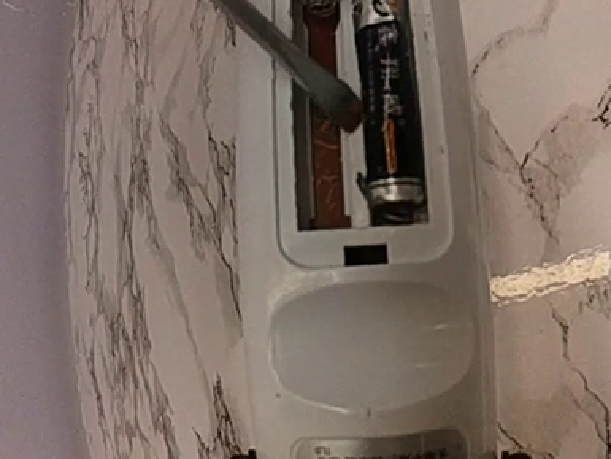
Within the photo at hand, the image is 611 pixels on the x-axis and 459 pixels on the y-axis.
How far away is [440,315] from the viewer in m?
0.080

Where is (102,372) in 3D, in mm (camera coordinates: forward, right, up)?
(488, -200, -139)

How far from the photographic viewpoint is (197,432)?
1.130 ft

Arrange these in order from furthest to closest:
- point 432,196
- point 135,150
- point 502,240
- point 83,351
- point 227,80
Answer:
point 83,351 > point 135,150 > point 227,80 > point 502,240 > point 432,196

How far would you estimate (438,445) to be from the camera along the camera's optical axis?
0.078 m

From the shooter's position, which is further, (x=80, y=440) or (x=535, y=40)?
(x=80, y=440)

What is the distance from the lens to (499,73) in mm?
182

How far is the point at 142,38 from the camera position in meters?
0.438

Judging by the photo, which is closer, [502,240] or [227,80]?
[502,240]

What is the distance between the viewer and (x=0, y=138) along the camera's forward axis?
58.7 cm

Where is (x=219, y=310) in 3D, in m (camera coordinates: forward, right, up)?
(0.319, -0.052, -0.049)

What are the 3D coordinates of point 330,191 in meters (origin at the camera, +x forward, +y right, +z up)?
(0.086, 0.004, 0.006)

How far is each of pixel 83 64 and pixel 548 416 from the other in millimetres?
598

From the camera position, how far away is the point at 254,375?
0.283 feet

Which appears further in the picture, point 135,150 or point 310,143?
point 135,150

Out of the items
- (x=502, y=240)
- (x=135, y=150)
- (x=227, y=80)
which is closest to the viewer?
(x=502, y=240)

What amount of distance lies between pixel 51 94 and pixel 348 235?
2.221ft

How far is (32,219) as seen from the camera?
59.4 cm

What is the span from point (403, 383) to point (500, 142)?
0.128 metres

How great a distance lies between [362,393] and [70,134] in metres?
0.605

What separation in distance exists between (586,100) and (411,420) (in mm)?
130

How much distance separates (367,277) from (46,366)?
0.597 metres

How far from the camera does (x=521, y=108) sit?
17.5 centimetres
